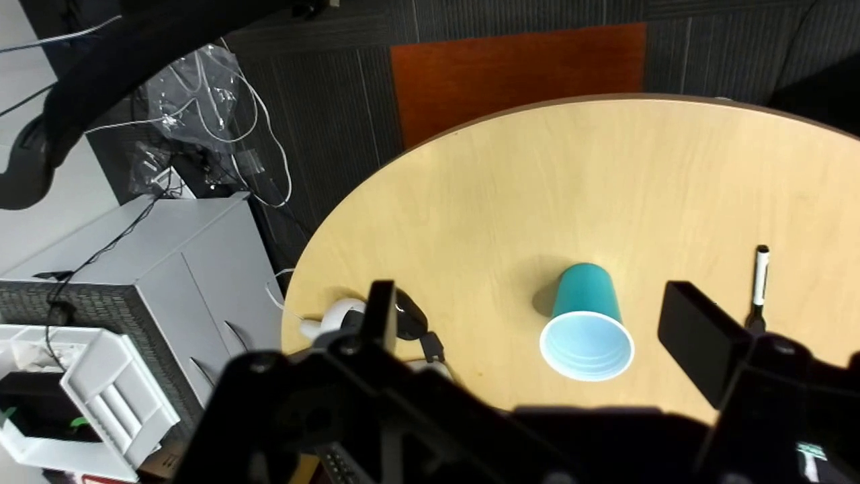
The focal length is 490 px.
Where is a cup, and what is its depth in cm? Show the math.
Location: (588, 296)
Endpoints: (561, 276), (599, 380)
Size in the image = √((599 − 561)² + (380 − 276)²) = 111 px
Physical size ≈ 12.6 cm
Depth = focal length × physical size ÷ size in the image = 490 × 12.6 ÷ 111 = 55.6 cm
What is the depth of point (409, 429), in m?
0.089
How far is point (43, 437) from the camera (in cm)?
133.7
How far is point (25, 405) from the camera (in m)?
1.297
